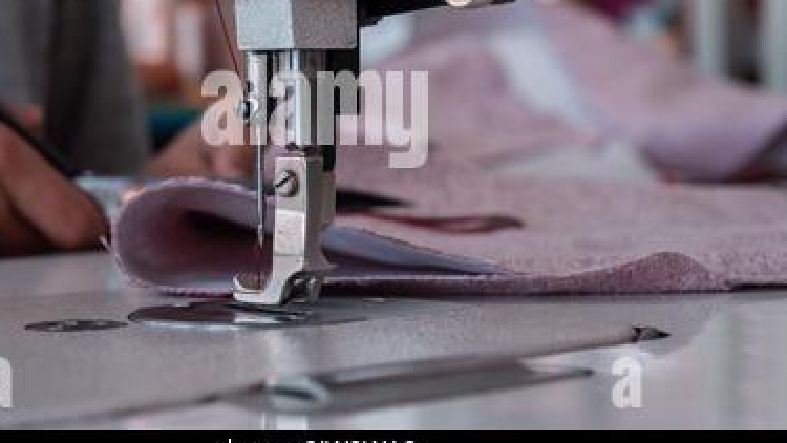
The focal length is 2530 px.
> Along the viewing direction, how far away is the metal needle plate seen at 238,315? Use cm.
61.1cm or so.
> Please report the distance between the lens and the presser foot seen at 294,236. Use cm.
The camera is 60.7cm from the presser foot seen at 294,236.
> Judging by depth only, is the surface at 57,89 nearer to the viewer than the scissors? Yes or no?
No
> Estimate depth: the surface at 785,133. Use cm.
Depth: 101.1cm.
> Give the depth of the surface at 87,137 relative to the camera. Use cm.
The depth is 99.4cm.
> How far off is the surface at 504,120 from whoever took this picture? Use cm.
About 107.6cm.
